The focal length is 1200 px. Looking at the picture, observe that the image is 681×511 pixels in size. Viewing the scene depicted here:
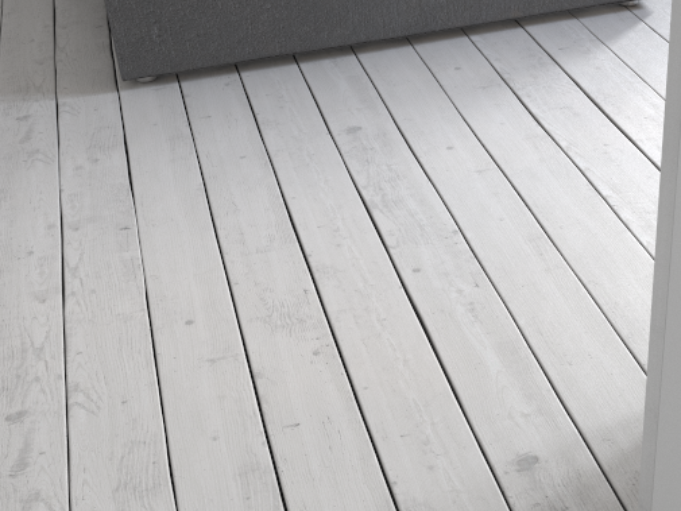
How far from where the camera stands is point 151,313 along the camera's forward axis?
2.49 metres

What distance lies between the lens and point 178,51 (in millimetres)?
3468

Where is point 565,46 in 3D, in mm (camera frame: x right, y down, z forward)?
(656, -606, 3507)

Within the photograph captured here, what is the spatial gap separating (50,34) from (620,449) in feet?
8.61

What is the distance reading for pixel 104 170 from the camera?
3.08 metres

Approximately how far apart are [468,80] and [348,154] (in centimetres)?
53

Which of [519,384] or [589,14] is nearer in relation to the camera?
[519,384]

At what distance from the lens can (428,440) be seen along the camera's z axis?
6.76 ft

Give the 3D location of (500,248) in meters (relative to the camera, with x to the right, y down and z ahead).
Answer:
(0.35, -0.01, 2.58)

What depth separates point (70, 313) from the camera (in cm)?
252

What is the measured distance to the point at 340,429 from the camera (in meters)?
2.11

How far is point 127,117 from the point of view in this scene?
11.0ft

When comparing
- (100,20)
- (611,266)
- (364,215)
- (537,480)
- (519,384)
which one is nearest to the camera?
(537,480)

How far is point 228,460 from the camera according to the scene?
207cm

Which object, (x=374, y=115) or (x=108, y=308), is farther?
(x=374, y=115)

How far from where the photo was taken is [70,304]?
255 centimetres

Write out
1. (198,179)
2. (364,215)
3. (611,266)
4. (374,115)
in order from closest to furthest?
(611,266) → (364,215) → (198,179) → (374,115)

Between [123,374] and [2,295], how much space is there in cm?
44

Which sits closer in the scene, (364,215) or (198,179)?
(364,215)

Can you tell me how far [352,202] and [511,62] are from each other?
89 centimetres

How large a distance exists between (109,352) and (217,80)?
4.40 feet

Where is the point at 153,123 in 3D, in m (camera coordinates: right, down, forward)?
(-0.51, -0.35, 3.30)

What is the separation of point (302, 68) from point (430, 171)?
79 cm
